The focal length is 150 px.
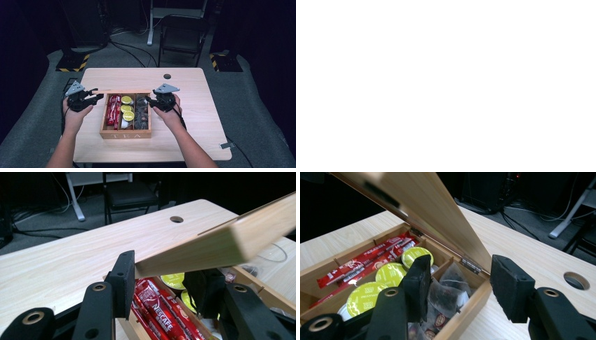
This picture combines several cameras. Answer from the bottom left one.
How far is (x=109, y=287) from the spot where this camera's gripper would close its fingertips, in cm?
5.2

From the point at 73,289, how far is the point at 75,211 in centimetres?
178.6

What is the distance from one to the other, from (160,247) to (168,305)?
0.237 m

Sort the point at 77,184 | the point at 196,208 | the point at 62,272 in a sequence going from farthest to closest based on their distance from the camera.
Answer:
the point at 77,184 > the point at 196,208 > the point at 62,272

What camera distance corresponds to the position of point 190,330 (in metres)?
0.201

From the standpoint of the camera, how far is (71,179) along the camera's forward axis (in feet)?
5.611

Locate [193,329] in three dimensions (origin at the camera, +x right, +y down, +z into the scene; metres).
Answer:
(0.061, 0.098, 0.203)

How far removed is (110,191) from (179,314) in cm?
124.0

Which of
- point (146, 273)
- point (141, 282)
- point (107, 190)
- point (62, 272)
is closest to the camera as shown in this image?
point (146, 273)

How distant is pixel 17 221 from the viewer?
1589 millimetres

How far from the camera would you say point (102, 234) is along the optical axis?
462 mm

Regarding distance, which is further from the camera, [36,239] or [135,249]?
[36,239]

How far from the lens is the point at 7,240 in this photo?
1335 mm

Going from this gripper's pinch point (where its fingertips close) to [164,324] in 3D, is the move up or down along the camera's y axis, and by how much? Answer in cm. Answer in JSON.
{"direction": "down", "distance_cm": 8.1}

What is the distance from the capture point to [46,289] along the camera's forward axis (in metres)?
0.312

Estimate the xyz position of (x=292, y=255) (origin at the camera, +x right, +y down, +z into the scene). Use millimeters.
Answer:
(426, -3, 445)

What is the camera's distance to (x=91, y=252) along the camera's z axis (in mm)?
401

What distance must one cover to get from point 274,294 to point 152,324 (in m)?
0.206

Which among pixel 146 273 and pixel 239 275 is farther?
pixel 239 275

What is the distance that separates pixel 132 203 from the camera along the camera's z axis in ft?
3.798

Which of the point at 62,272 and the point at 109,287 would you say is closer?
the point at 109,287

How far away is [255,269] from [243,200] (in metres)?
1.098

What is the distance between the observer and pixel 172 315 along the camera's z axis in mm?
208

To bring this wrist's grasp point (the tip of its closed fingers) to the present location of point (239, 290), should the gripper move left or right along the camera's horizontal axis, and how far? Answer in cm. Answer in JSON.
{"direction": "right", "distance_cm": 3.2}

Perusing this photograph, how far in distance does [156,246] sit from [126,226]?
0.134 m

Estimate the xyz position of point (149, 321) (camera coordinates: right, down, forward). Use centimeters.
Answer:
(0.2, 9.1, 20.8)

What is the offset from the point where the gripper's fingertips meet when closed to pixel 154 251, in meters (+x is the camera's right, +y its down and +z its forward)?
(0.008, -0.020, 0.305)
